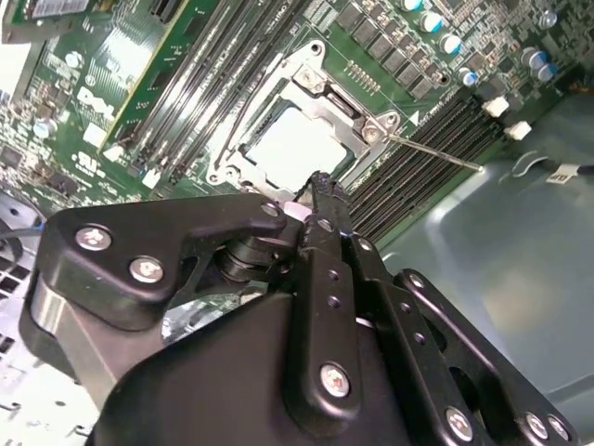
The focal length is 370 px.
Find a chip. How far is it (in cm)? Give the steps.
Pixel: (396, 59)
Edge pixels: (387, 69), (402, 53)
Size in the image = sqrt((402 - 387)^2 + (69 - 53)^2) = 22 px
Physical size ≈ 1.0 cm
Distance = focal length * physical size / size in the image = 370 * 1.0 / 22 = 16.8 cm
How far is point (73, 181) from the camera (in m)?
0.227
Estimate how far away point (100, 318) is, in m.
0.067
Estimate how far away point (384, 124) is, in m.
0.204
